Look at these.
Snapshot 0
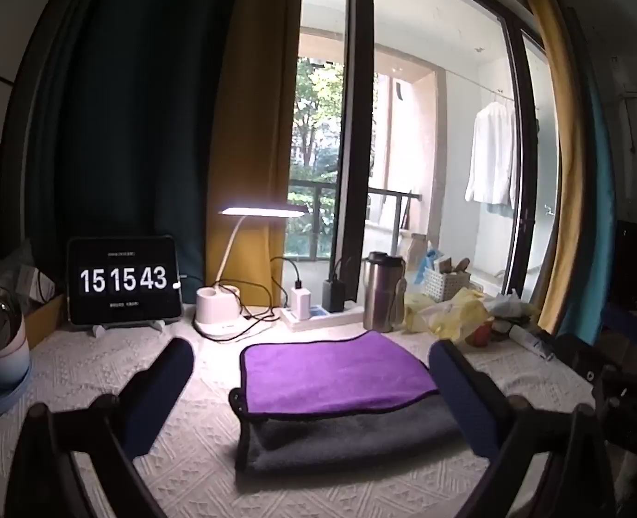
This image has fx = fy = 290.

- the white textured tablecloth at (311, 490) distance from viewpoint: 208 mm
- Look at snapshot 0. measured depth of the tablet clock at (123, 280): 467 mm
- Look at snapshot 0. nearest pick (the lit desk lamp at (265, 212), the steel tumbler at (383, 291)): The lit desk lamp
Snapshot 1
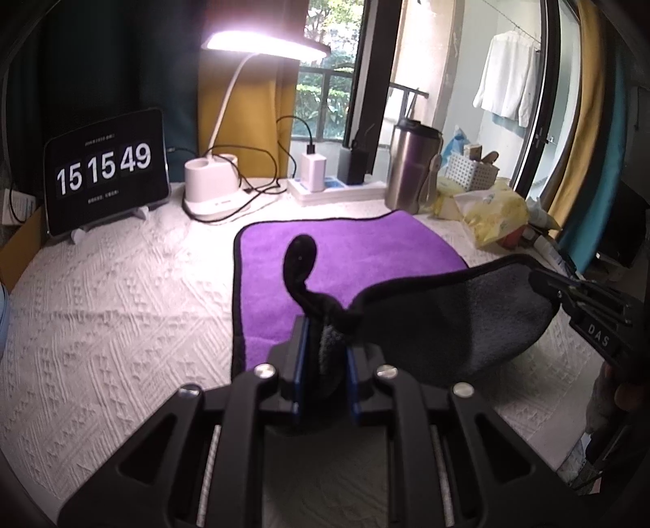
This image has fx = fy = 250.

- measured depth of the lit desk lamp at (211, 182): 352 mm
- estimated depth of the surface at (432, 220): 423 mm
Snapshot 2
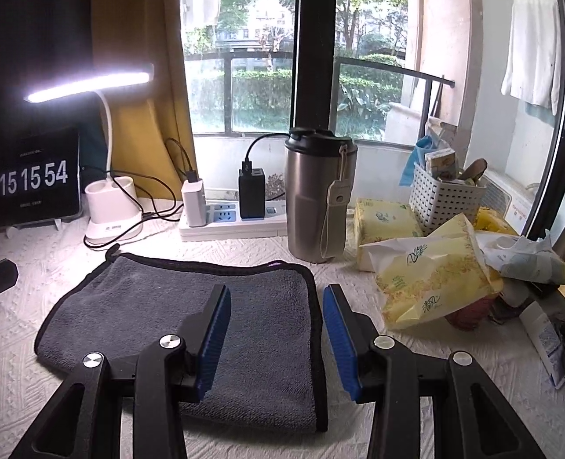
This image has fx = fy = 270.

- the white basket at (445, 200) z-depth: 334 mm
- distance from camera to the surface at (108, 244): 358 mm
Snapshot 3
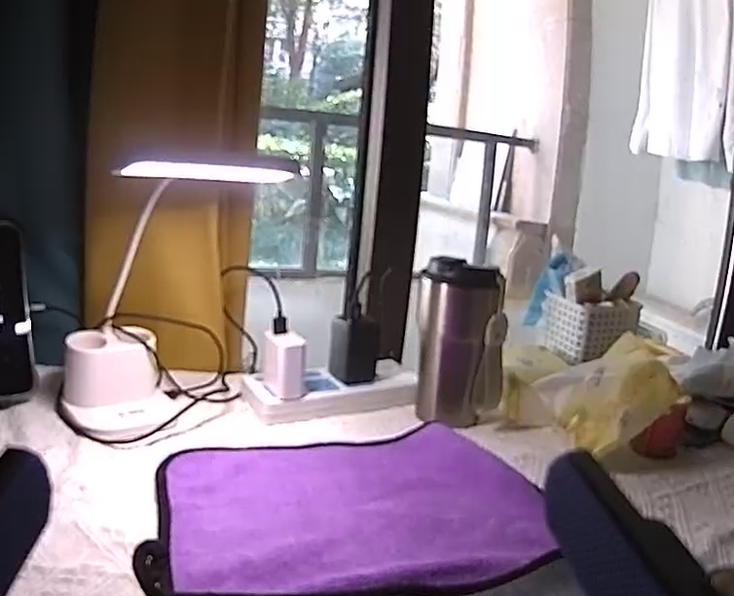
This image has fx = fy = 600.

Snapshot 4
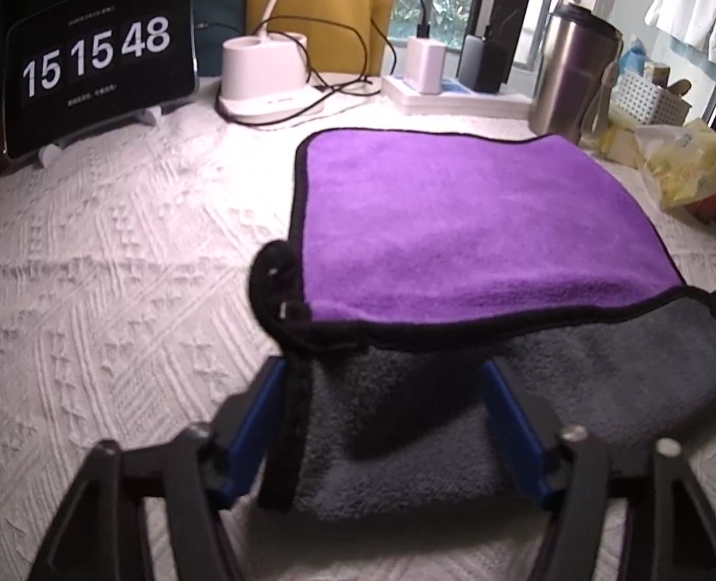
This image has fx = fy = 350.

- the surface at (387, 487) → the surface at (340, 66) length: 419 mm
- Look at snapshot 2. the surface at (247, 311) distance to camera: 270 mm
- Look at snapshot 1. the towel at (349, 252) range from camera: 310 mm
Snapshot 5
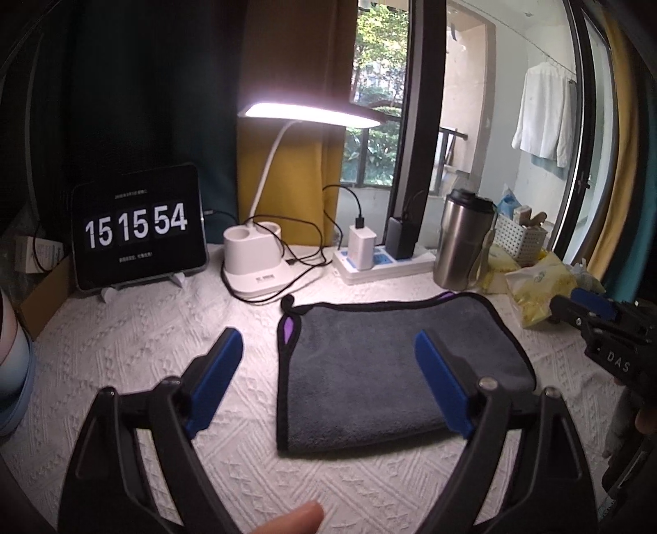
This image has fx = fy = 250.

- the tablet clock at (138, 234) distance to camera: 314 mm
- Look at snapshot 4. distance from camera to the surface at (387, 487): 100 mm
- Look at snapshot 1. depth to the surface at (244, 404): 62 mm
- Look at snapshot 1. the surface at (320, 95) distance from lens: 1684 mm
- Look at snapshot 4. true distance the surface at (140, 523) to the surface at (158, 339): 101 mm
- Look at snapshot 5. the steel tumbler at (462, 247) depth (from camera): 354 mm
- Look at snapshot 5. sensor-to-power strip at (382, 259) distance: 424 mm
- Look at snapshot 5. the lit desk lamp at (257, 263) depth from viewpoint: 376 mm
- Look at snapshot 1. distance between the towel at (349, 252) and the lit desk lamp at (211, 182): 241 mm
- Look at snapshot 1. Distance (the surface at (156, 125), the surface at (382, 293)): 441 mm
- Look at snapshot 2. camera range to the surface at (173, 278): 306 mm
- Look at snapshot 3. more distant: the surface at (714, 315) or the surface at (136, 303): The surface at (714, 315)
